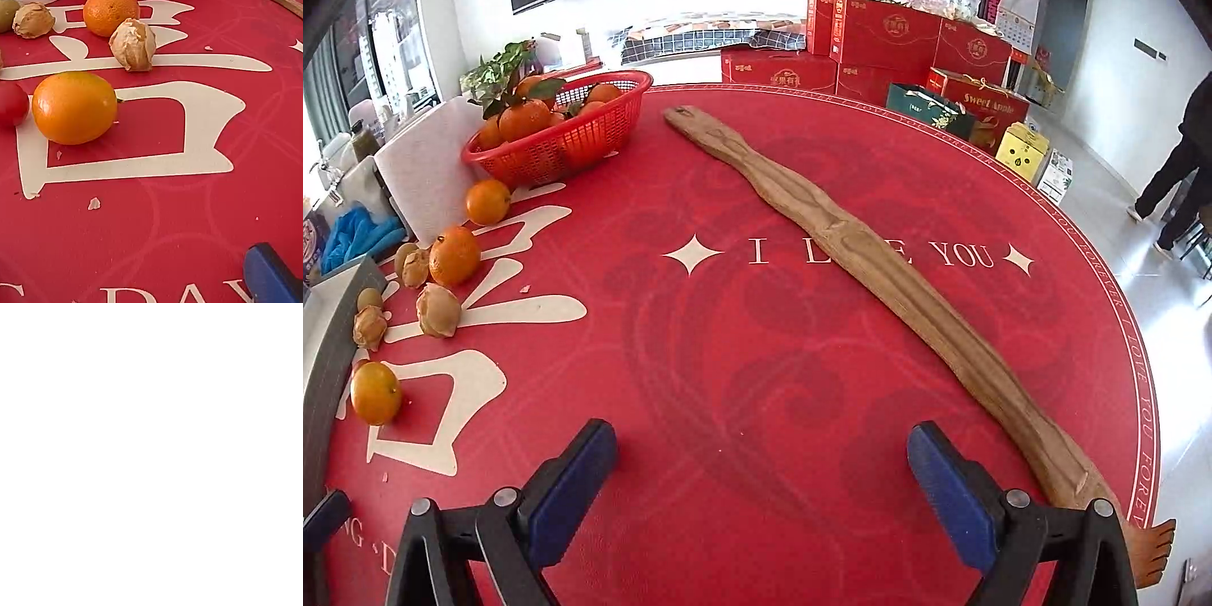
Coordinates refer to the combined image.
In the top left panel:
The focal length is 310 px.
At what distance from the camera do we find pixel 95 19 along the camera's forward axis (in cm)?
18.8

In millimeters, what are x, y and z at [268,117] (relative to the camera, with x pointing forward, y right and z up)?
(170, 67, 19)

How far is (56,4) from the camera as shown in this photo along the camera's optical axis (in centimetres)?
23.5

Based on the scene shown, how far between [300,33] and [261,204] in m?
0.193

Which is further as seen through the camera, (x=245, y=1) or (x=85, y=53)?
(x=245, y=1)

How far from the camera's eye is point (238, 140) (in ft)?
0.513

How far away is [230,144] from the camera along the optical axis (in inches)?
6.07

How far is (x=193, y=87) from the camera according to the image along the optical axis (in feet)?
0.586

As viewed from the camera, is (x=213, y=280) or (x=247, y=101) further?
(x=247, y=101)

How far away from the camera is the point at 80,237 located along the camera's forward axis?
116 mm

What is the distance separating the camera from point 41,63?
0.182m

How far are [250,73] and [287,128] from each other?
0.049 m

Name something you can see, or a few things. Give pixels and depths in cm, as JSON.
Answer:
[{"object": "tabletop", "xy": [170, 218], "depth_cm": 12.6}]

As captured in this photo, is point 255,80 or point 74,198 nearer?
point 74,198

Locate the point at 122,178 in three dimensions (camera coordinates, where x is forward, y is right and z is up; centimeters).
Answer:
(13.5, -1.2, -1.2)

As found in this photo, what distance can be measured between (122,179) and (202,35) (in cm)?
13.9

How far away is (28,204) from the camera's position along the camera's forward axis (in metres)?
0.122

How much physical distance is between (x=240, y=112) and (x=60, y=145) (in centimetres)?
9.8
